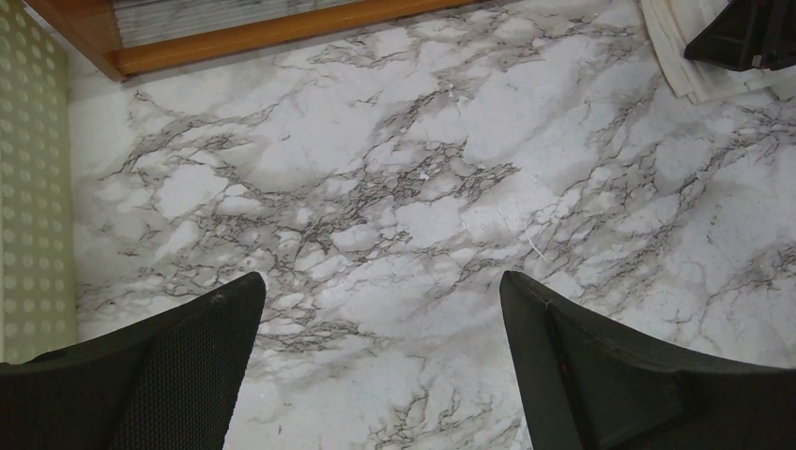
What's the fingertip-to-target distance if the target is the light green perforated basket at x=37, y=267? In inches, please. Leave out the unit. 10.7
